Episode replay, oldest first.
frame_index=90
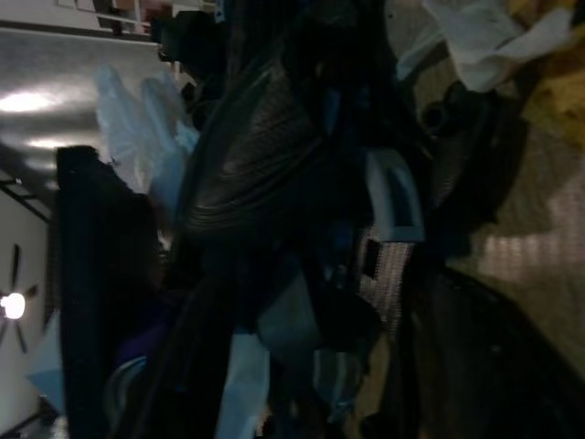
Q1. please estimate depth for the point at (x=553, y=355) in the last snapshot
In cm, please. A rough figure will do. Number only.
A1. 8

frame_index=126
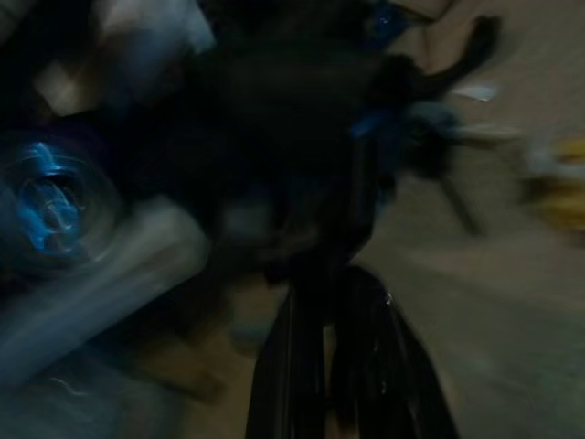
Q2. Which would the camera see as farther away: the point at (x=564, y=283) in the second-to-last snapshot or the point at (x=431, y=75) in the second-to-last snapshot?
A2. point at (x=431, y=75) in the second-to-last snapshot

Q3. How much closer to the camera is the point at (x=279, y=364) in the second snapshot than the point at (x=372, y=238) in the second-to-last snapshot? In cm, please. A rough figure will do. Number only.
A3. 5

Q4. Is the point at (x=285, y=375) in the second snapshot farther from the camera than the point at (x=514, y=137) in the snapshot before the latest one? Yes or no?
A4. No.

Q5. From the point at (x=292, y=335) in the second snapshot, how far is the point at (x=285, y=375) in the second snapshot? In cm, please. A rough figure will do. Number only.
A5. 1

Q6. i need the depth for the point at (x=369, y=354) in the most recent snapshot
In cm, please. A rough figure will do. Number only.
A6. 7

